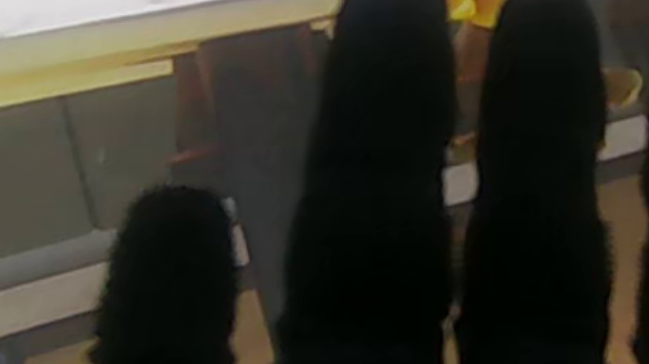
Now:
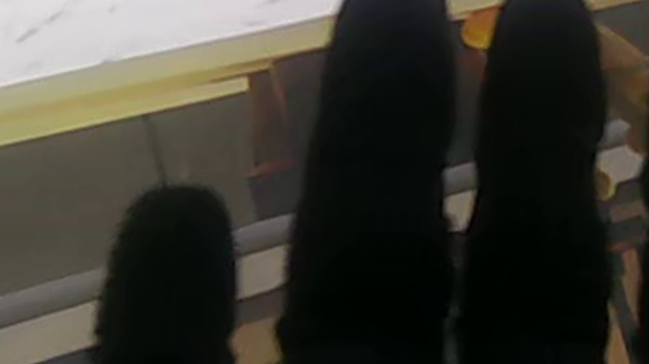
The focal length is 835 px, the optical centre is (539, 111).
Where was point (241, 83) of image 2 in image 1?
[163, 66]
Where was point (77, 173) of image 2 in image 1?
out of view
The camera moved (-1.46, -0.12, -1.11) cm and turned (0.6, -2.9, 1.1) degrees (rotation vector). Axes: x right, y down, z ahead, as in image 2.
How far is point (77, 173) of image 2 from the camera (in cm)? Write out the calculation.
In image 1: out of view, so can't triangulate
Estimated depth ≈ 52.8 cm
